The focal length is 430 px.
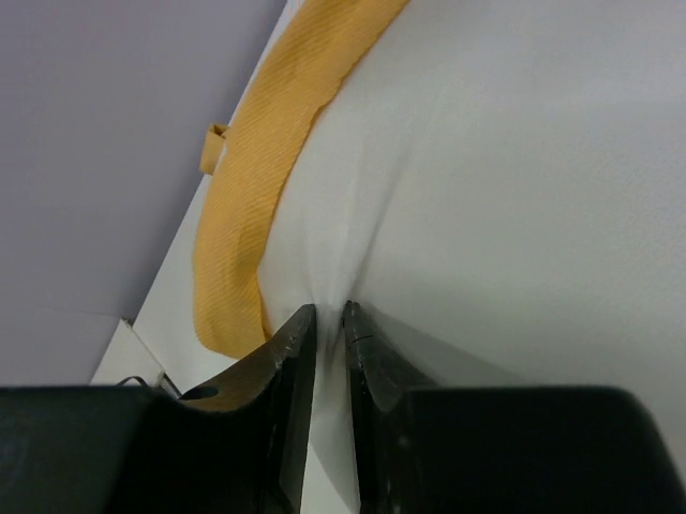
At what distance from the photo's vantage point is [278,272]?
6.81 inches

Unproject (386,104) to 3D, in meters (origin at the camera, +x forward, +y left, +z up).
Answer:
(0.150, -0.015, 0.055)

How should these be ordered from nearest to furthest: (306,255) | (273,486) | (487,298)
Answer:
(273,486) → (487,298) → (306,255)

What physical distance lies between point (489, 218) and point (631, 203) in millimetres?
33

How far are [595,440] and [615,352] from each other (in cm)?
7.5

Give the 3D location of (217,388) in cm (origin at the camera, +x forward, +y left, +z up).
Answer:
(7.8, 2.4, -2.4)

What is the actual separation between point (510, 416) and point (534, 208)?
0.290 ft

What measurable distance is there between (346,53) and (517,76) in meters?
0.070

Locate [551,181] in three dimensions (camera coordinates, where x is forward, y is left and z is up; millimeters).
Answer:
(108, -53, 20)

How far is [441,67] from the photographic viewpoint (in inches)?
5.41

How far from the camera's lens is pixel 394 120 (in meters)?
0.145

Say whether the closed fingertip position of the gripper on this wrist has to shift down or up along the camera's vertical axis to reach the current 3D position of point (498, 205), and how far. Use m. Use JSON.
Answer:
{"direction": "up", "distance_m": 0.034}

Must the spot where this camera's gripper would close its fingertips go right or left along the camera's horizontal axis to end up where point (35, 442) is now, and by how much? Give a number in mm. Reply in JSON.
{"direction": "left", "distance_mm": 18}

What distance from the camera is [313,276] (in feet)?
0.519

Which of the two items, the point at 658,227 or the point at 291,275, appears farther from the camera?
the point at 291,275

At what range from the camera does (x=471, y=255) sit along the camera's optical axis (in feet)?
0.388

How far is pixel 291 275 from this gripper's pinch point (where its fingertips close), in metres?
0.028

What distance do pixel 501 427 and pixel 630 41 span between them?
0.373 ft

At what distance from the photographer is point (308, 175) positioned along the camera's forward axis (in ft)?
0.552

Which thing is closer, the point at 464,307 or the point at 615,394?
the point at 615,394

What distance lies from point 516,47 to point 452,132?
0.029m

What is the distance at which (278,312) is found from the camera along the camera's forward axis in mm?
173

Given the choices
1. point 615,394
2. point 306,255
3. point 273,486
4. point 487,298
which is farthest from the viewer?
point 306,255

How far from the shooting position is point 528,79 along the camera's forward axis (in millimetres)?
117

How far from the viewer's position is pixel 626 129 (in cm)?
10.0

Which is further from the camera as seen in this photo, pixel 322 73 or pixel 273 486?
pixel 322 73

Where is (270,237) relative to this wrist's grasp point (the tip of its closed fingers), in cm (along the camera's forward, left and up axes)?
(2.8, 2.6, 2.9)
